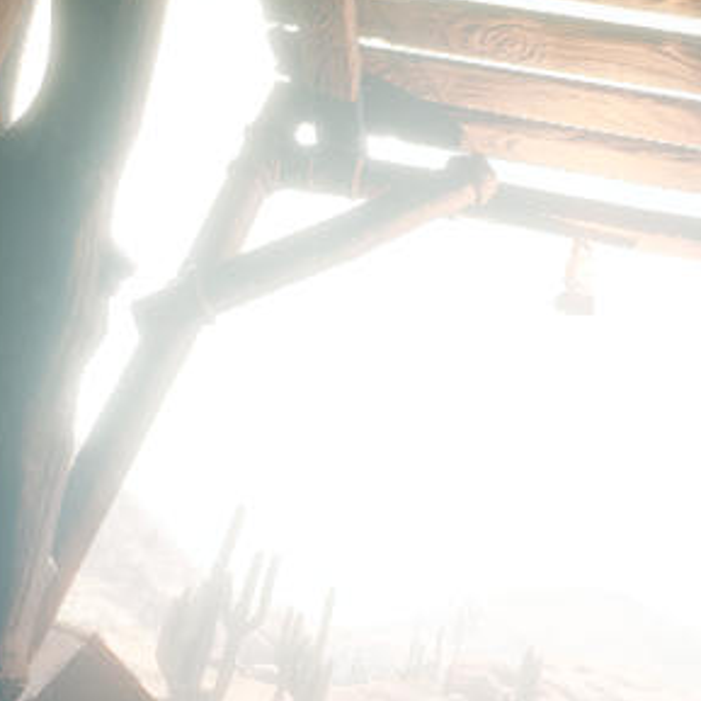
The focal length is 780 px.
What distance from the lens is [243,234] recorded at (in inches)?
186

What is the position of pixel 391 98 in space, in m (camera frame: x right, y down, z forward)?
(0.25, -1.51, 4.49)

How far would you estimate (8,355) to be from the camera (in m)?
2.64

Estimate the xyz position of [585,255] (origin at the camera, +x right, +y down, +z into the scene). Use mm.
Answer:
(1377, -564, 4418)

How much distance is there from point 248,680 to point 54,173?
34.9 metres

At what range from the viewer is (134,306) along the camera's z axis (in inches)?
166

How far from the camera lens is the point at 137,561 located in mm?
53329

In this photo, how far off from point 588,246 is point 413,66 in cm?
144

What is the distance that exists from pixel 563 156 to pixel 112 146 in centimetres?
278

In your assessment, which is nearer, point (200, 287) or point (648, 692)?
point (200, 287)

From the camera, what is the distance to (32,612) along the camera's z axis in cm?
294

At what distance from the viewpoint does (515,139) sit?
444cm

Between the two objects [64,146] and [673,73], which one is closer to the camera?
[64,146]

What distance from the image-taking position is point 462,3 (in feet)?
12.0

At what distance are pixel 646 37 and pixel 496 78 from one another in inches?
31.8

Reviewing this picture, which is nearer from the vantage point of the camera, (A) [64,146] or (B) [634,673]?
(A) [64,146]

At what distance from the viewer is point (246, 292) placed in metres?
4.27

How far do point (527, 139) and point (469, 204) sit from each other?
0.51 metres

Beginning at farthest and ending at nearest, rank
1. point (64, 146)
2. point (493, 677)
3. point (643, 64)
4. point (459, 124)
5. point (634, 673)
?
point (634, 673), point (493, 677), point (459, 124), point (643, 64), point (64, 146)

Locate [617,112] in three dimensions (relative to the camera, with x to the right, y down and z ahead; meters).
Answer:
(1.45, -1.29, 4.03)

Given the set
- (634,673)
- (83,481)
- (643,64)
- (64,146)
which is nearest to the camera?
(64,146)

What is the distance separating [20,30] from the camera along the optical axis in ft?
9.12

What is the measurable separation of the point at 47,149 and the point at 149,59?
1.55 feet
